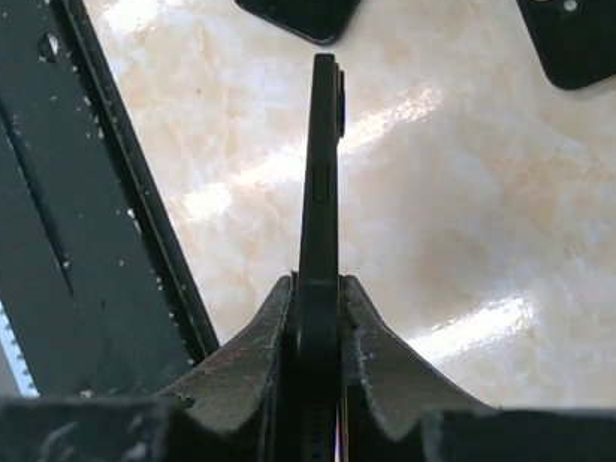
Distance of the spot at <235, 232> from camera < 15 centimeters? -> no
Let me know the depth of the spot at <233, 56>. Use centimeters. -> approx. 35.2 centimeters
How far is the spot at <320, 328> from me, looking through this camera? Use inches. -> approx. 4.1 inches
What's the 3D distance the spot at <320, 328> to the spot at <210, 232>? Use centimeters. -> approx. 27.2 centimeters
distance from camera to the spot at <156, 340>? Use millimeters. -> approx. 380 millimeters
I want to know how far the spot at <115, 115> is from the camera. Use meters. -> approx. 0.378 meters
